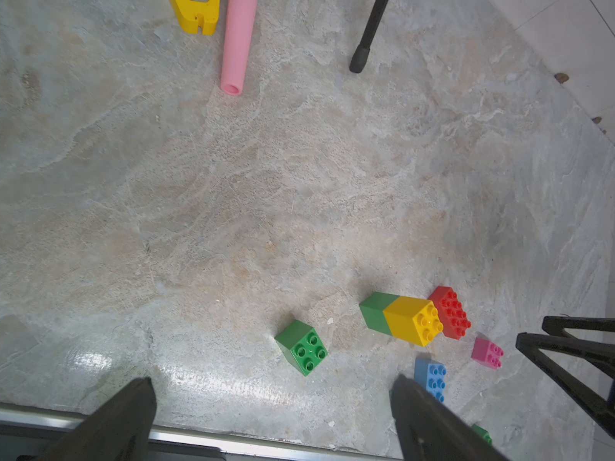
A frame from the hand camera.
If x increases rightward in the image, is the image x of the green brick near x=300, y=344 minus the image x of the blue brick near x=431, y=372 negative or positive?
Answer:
negative
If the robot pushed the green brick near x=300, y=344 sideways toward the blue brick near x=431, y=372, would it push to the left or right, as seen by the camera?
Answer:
right
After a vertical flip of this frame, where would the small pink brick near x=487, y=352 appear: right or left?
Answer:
right
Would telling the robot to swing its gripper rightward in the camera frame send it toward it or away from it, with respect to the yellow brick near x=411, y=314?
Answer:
toward it
